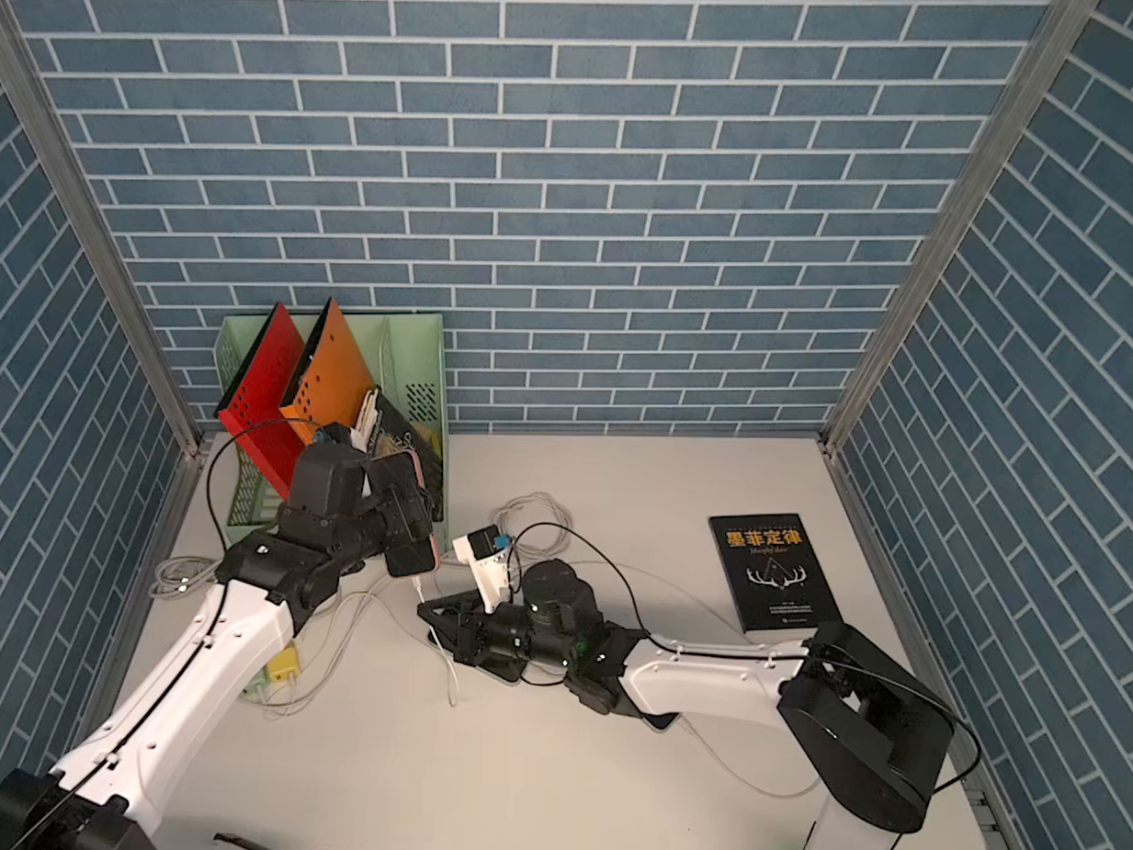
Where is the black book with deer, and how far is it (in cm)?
(777, 548), 106.2 cm
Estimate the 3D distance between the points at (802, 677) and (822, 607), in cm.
55.9
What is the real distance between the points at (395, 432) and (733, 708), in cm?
61.7
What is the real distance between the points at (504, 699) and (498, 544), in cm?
28.8
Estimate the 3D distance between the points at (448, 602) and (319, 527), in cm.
23.5
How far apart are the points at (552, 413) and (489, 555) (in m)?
0.554
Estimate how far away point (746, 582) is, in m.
1.035
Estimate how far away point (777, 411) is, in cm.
124.0
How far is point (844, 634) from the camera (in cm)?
51.4
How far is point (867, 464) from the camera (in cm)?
119.4
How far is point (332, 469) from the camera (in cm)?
58.0
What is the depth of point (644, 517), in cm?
110.5
